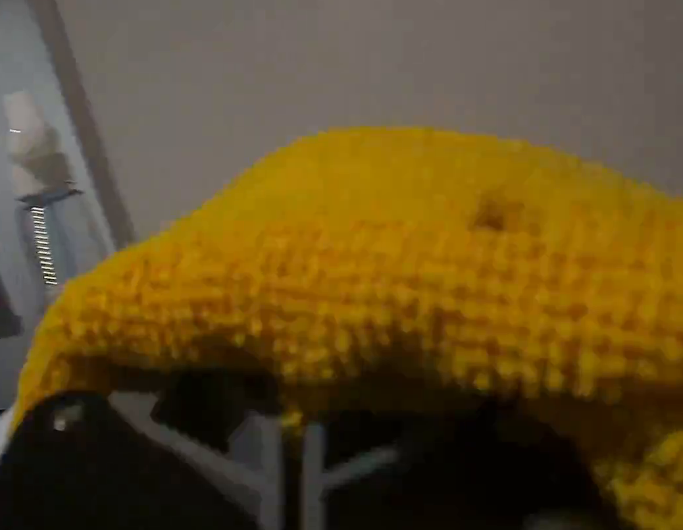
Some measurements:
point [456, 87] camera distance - 14.8 in.
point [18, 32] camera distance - 104.8 in.
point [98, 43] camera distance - 29.4 in.
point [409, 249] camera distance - 2.8 in.
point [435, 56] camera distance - 14.7 in.
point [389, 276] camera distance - 2.8 in.
